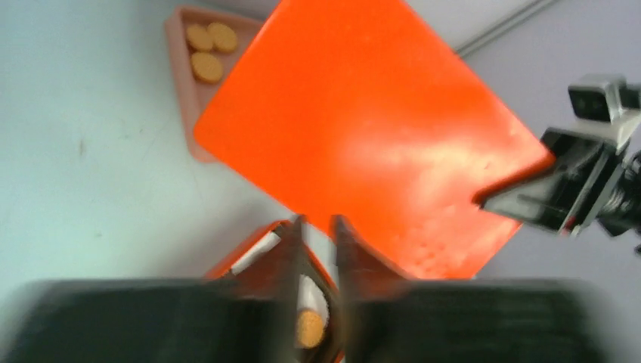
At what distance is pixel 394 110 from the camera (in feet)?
0.948

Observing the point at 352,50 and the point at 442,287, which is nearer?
the point at 442,287

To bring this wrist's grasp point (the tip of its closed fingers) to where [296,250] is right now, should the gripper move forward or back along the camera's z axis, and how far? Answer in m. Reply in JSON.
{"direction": "back", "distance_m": 0.049}

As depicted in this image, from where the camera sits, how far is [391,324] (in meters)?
0.039

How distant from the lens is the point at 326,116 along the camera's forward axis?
287 mm

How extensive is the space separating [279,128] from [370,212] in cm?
12.0

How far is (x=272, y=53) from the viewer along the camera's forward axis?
0.268m

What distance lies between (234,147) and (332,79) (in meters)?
0.105

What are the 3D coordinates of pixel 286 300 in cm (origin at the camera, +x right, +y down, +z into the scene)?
(-0.7, 2.4, 6.5)

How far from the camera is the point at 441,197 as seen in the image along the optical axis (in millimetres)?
321

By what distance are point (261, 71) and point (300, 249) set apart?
20.9 centimetres

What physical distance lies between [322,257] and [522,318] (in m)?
0.507

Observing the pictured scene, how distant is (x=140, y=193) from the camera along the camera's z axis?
38.7 centimetres

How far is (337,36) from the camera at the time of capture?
26.3 cm

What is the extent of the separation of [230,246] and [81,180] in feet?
0.616

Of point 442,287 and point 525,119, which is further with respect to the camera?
point 525,119

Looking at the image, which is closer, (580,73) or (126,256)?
(126,256)

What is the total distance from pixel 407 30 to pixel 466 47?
0.704 m

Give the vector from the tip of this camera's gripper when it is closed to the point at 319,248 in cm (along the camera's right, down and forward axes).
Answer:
(-0.3, 8.8, 37.8)

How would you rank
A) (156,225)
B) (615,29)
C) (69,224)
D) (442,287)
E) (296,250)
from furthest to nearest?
(615,29)
(156,225)
(69,224)
(296,250)
(442,287)

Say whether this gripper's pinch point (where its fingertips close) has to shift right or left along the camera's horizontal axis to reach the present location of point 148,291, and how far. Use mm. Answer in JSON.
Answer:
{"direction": "left", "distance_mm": 16}

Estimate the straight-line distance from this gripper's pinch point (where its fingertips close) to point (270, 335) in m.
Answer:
0.097

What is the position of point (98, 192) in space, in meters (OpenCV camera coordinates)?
(-0.251, 0.011, 0.361)

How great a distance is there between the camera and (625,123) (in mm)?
301

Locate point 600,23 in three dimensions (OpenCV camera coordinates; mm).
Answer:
(577, -330, 669)

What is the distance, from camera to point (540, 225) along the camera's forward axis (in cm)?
31.9

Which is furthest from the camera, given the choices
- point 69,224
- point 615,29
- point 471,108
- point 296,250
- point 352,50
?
point 615,29
